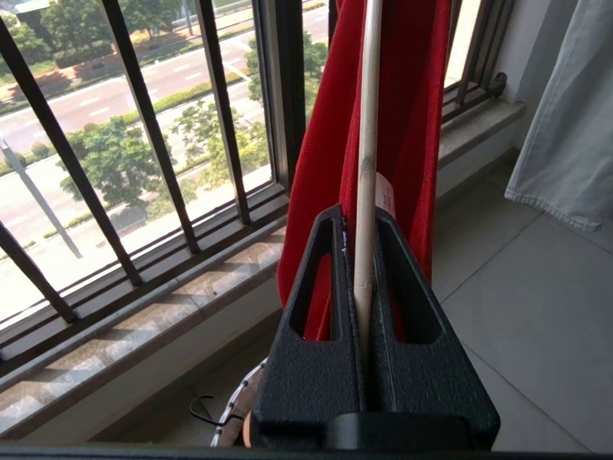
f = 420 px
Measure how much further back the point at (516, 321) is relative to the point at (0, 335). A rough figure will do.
Around 29 centimetres
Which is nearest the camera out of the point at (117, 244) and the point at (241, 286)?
The point at (117, 244)
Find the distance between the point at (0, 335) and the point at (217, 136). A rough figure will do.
Around 43 centimetres
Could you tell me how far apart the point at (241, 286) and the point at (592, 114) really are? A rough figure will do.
Around 62 centimetres
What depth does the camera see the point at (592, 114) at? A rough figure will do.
Around 62 centimetres
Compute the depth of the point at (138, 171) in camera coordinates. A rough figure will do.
Around 62 centimetres
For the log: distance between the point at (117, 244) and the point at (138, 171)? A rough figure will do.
Around 11 centimetres
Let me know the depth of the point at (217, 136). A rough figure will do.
Around 67 centimetres
